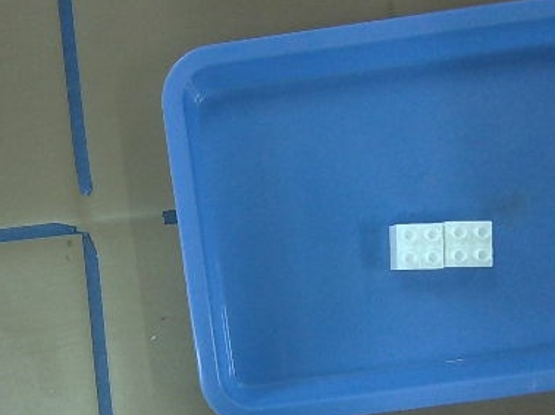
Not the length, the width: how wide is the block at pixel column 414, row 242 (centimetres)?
3.5
